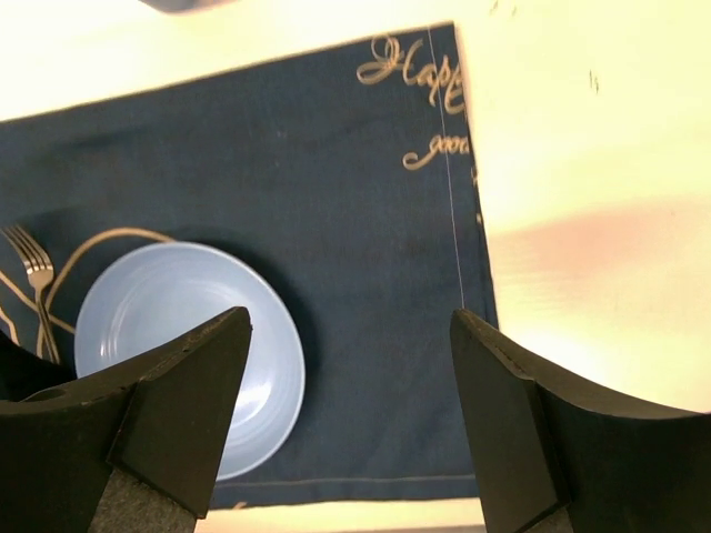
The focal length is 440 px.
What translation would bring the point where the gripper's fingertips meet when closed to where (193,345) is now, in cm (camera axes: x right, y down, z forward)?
(-3.6, 0.1, -4.3)

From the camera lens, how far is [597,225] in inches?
12.42

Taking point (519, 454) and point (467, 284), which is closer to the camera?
point (519, 454)

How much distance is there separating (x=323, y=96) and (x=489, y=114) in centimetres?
12.3

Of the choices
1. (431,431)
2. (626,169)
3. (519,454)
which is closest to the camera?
(519,454)

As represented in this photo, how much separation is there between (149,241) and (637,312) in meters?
0.389

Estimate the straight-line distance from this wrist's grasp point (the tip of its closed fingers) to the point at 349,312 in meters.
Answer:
0.201

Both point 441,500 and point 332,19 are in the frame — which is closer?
point 332,19

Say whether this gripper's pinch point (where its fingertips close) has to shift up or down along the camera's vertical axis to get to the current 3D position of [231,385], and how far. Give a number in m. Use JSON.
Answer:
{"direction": "down", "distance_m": 0.018}

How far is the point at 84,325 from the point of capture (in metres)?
0.361

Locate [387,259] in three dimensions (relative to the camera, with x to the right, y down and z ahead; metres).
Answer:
(0.017, -0.003, 0.338)

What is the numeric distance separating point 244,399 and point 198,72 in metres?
0.268

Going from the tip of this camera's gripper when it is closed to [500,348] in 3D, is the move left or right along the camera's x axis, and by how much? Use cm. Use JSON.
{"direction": "right", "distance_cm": 3.8}

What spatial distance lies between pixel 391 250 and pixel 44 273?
0.307 m

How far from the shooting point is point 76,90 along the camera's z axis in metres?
0.359

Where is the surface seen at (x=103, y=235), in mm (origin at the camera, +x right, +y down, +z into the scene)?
(-223, -23, 369)

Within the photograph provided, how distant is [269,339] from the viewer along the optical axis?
353mm

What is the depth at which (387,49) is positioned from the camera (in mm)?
317

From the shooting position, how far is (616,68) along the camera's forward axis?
30.1 cm

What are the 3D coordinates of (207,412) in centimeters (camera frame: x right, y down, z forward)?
(-4.1, 3.9, 11.2)

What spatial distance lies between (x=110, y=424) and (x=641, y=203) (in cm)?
34.5

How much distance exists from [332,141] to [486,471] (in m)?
0.272

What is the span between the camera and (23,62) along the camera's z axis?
1.190ft

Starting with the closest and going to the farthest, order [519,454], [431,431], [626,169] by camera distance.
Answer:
[519,454]
[626,169]
[431,431]

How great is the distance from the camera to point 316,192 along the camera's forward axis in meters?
0.338

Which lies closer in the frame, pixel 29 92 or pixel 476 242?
pixel 476 242

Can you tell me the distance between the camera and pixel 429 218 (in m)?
0.329
